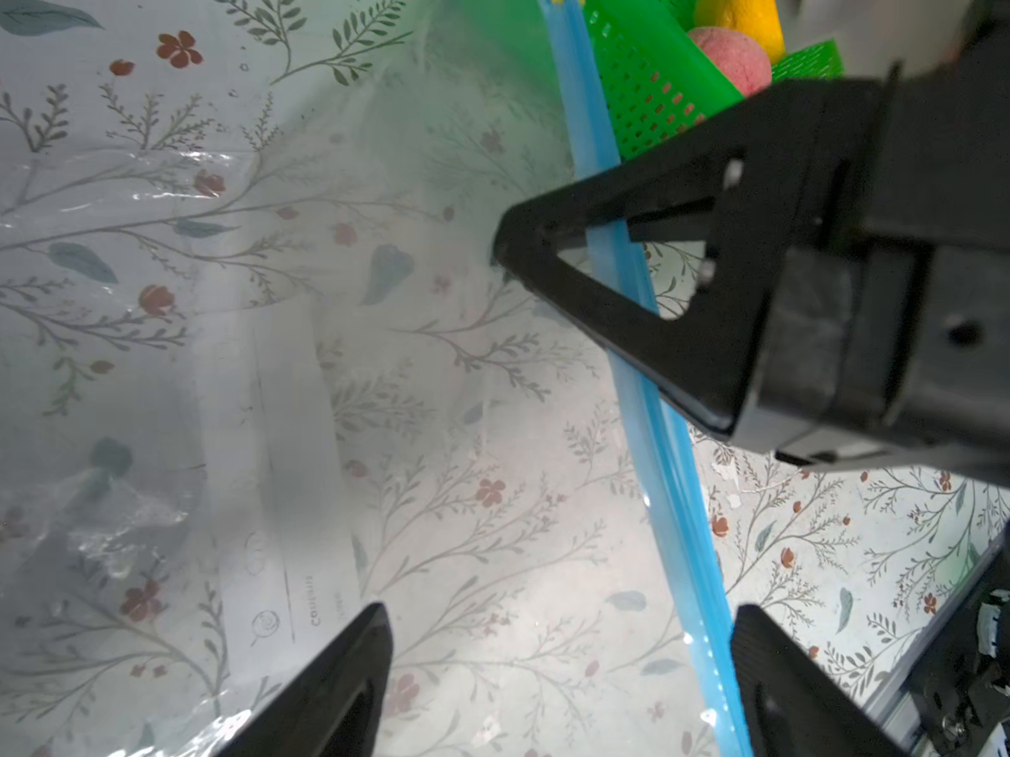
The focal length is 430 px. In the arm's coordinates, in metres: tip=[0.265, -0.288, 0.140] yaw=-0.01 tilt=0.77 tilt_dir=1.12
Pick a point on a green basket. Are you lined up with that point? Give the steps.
Green basket: at (666, 89)
Where the gripper would land if it went straight down: (467, 548)
Error right in the picture: about 0.063 m
Error up in the picture: about 0.188 m
Picture right, in the arm's axes = (cos(yaw), sin(yaw)) = (cos(-0.01), sin(-0.01)) = (1.000, -0.010)
Picture up, in the arm's axes = (-sin(yaw), cos(yaw)) = (0.010, 1.000)
Move = error right * picture right + error up * picture up = 0.063 * (1.000, -0.010) + 0.188 * (0.010, 1.000) = (0.065, 0.187) m
Goal = tip + move = (0.265, -0.288) + (0.065, 0.187) = (0.330, -0.101) m
Distance to move = sqrt(0.065^2 + 0.187^2) = 0.198 m
Lined up (within 0.02 m)? 0.198 >= 0.02, so no
